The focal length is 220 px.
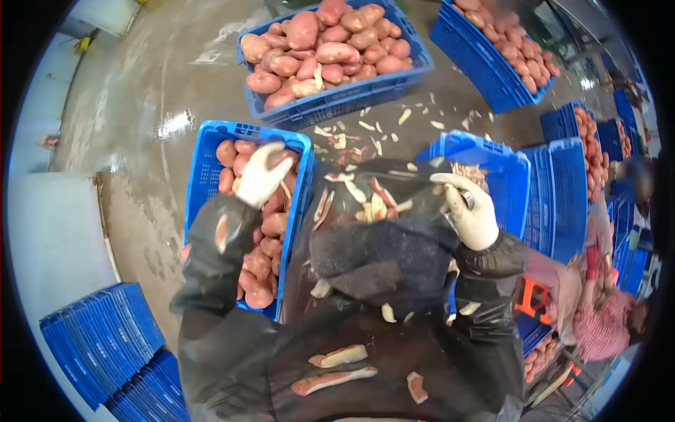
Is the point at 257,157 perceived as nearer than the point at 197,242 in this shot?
No

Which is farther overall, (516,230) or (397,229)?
(516,230)

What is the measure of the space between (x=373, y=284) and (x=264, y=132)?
1.557ft

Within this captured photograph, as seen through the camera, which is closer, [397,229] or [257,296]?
[397,229]

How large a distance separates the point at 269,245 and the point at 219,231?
0.403 m

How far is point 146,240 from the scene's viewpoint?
967mm

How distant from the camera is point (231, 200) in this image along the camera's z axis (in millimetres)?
327

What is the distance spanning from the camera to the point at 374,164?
469mm

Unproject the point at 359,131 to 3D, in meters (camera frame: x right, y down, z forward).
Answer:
(0.084, -0.306, 0.835)

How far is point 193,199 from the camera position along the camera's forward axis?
2.000 feet

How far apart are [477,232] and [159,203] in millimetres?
1369

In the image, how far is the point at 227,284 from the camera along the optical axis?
324 mm

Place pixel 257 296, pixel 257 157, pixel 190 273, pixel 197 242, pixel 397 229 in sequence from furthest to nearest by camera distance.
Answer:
pixel 257 296 → pixel 397 229 → pixel 257 157 → pixel 197 242 → pixel 190 273

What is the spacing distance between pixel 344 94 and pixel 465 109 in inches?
24.52

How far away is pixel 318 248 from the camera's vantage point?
41.7cm

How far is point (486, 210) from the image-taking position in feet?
0.781

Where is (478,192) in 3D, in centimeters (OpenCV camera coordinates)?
(18.6, -1.9, 24.4)

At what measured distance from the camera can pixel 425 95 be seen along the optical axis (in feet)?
2.643

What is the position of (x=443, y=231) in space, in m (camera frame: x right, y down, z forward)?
(0.203, 0.048, 0.381)

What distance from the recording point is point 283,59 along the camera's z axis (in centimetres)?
50.6

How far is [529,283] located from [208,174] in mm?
1552

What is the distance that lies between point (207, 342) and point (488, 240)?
37.7 cm

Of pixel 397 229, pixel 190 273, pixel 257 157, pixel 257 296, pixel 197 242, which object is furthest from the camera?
pixel 257 296
